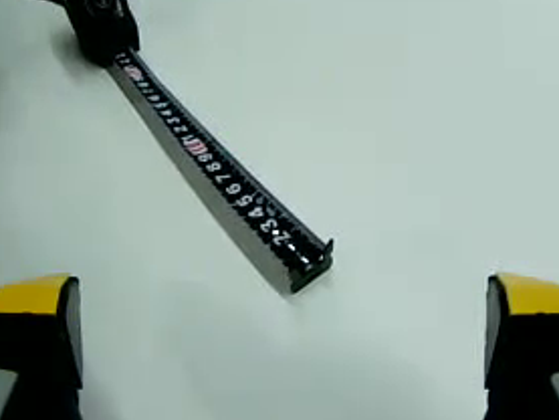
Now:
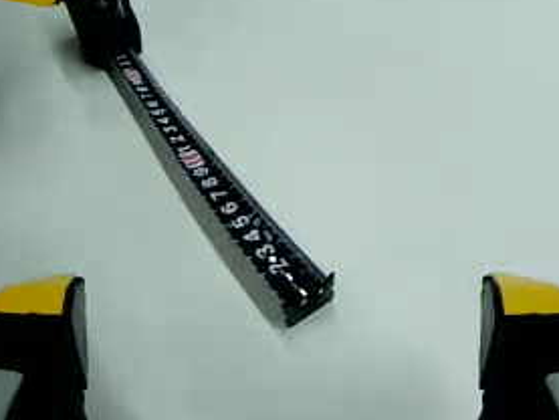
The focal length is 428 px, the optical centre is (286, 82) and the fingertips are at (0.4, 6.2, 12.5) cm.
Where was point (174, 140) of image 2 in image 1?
[178, 130]
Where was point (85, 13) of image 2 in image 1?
[84, 13]
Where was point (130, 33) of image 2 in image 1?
[128, 32]
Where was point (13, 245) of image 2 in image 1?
[21, 243]
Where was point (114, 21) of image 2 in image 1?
[112, 21]
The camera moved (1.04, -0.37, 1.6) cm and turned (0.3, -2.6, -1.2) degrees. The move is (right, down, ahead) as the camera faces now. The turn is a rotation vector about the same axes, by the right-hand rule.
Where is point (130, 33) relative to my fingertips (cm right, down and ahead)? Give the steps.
Match in image 1: (128, 32)
Lens distortion: small
Corrected for the turn = (128, 32) rotated by (-0.3, 2.6, 1.2) degrees = (151, 32)
Disparity in x = 151 - 130 = 21 px
Pixels from centre = 151 - 286 = -135 px
Depth = (focal length * move right - pixels from centre * move ahead) / disparity = (428 * 1.04 - (-135) * 1.6) / 21 = (445.12 - (-216)) / 21 = 661.12 / 21 = 31.5 cm
Right of the camera ~ -12.1 cm
Down from the camera ~ -3.8 cm
From the fingertips = (right, down, depth) - fingertips = (-12.1, -3.8, 31.5) - (0.4, 6.2, 12.5) = (-12.5, -10.0, 19.0) cm
Between the fingers? no
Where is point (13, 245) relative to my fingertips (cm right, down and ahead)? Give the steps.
Match in image 1: (21, 243)
Lens distortion: too large to triangulate
Depth ~ 18.8 cm
Right of the camera ~ -15.1 cm
Down from the camera ~ 9.0 cm
From the fingertips = (right, down, depth) - fingertips = (-15.1, 9.0, 18.8) - (0.4, 6.2, 12.5) = (-15.5, 2.8, 6.3) cm
Between the fingers? no
